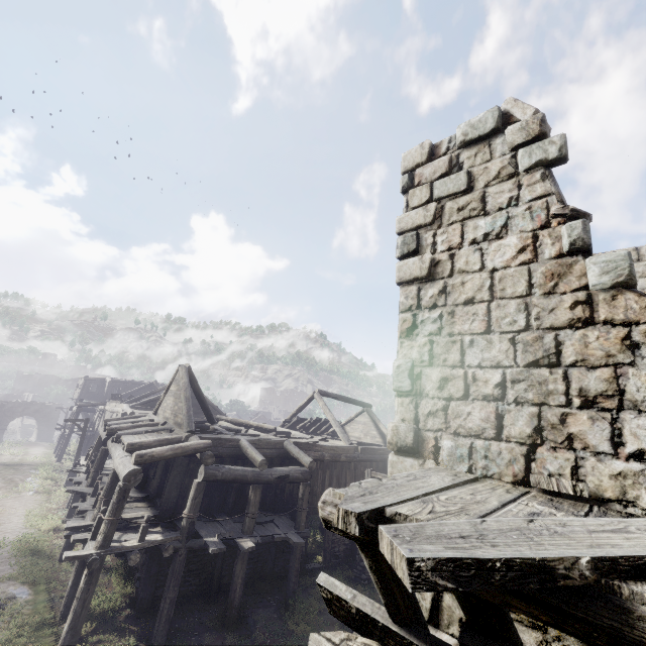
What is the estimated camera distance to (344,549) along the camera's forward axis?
16.7m

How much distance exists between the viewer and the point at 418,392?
4.38 m

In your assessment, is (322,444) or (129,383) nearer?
(322,444)

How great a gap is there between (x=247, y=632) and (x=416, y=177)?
1458 centimetres

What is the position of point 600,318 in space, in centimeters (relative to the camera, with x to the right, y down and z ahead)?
(283, -5, 329)

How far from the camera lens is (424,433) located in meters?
4.19

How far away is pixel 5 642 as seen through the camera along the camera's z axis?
9117 mm

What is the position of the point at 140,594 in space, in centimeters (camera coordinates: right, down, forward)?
(-647, 963, 1148)

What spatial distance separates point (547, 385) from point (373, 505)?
8.07 feet

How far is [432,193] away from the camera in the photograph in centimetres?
502

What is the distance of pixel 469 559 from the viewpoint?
143 centimetres

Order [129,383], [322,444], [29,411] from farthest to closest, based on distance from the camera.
[29,411] → [129,383] → [322,444]

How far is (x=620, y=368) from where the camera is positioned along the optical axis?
3.10m

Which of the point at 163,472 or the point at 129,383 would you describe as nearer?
the point at 163,472

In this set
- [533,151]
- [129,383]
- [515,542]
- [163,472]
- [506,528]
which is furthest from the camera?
[129,383]

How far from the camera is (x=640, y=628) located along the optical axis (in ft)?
4.43

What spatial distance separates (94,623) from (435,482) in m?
13.7

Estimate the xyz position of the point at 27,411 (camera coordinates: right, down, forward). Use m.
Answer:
(-42.65, 12.76, 46.66)

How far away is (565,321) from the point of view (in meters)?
3.48

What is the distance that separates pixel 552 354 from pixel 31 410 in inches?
2508

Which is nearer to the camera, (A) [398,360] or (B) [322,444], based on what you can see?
(A) [398,360]

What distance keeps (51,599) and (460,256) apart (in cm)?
1732

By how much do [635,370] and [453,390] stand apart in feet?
5.59
